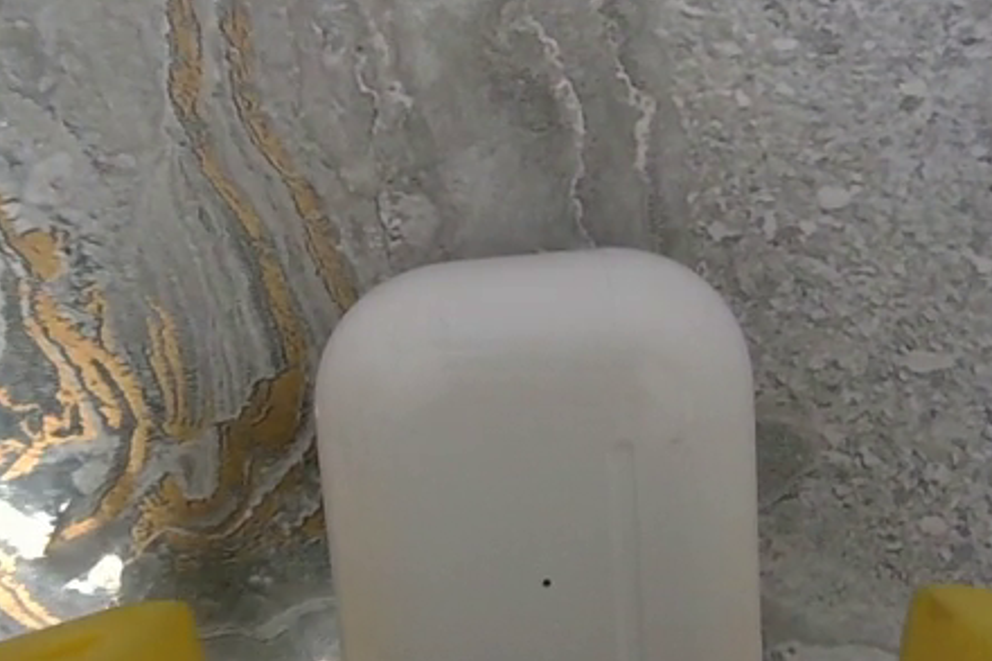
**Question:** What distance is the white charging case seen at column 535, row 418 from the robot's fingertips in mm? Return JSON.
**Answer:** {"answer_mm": 27}

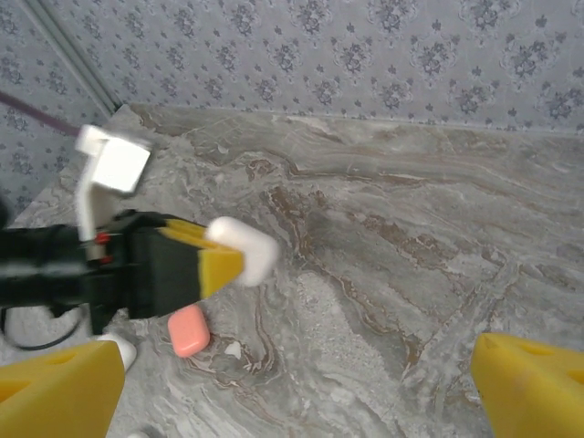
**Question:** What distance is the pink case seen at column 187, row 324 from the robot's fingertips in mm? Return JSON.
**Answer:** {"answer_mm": 366}

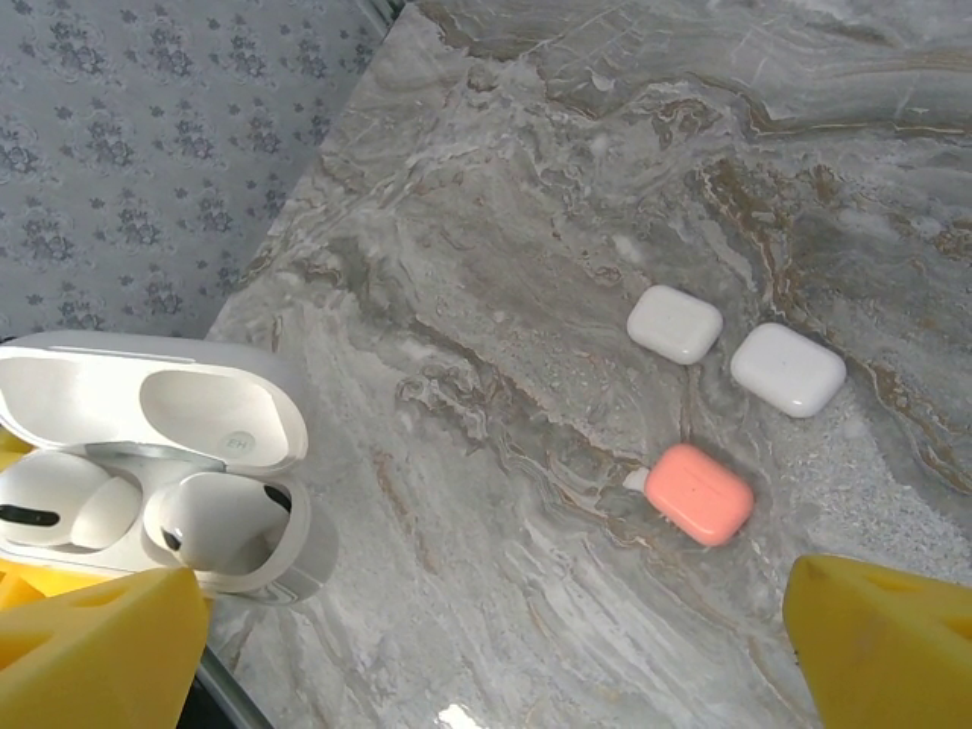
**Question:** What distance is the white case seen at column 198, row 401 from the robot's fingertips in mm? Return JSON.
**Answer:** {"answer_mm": 58}

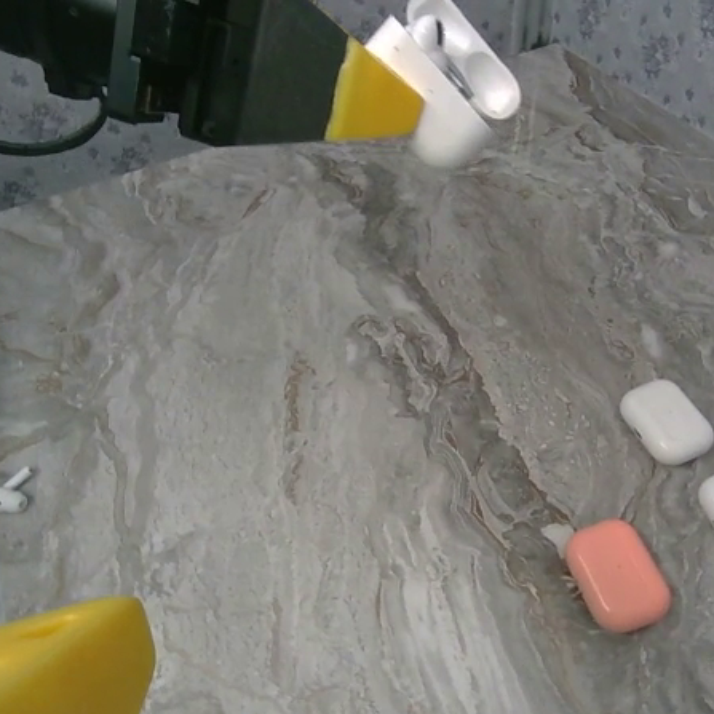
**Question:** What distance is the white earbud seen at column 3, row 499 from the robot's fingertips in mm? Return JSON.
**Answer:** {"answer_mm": 399}

